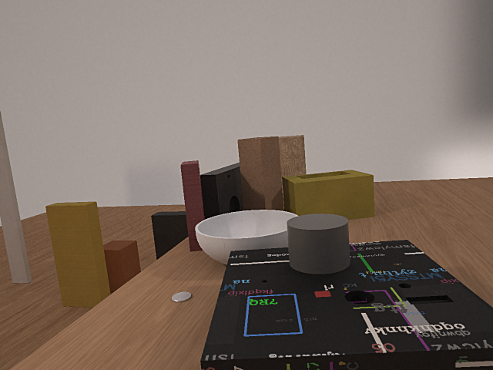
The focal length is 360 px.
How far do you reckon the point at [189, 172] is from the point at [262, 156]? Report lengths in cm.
13.2 centimeters
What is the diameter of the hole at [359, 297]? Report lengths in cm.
2.0 centimeters
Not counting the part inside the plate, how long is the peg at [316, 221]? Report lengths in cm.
3.7 centimeters
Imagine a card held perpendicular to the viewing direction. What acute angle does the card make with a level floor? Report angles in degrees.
81 degrees
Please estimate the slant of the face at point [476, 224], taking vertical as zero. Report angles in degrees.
90 degrees
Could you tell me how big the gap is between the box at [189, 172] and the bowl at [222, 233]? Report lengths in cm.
1.2 centimeters
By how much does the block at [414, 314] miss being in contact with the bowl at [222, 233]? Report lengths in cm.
1.3 centimeters
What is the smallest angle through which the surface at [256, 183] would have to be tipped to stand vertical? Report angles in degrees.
0 degrees
